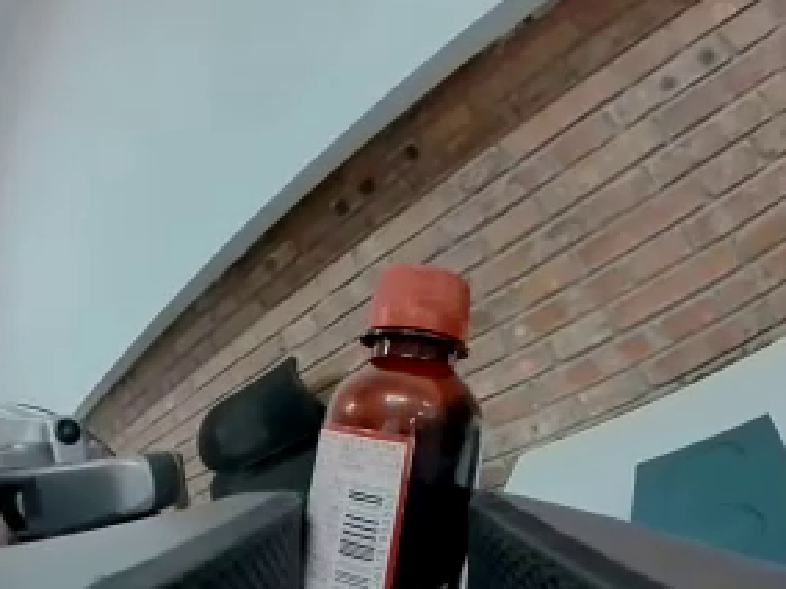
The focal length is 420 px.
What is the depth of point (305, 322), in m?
1.01
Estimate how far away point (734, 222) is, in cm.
58.0
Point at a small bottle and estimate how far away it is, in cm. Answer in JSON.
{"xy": [397, 432], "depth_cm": 9.2}
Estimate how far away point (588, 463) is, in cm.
61.6
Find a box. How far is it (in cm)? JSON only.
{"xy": [734, 499], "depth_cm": 26.9}
